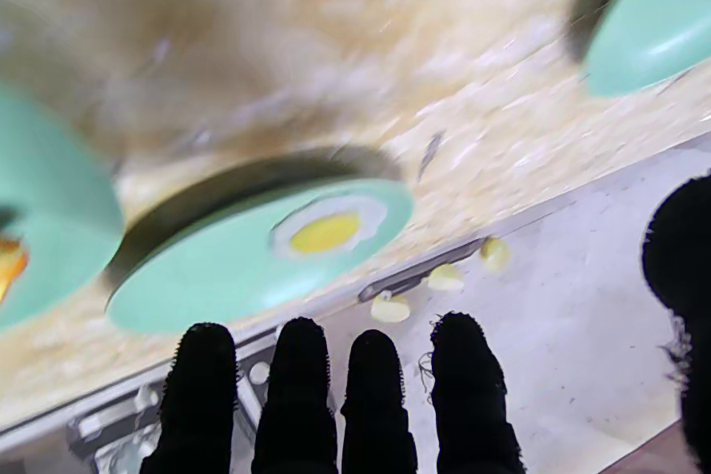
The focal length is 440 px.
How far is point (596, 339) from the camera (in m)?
0.555
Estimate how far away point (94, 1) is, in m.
0.097
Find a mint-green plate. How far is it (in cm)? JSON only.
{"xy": [216, 276], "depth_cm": 25.7}
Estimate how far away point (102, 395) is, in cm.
41.6
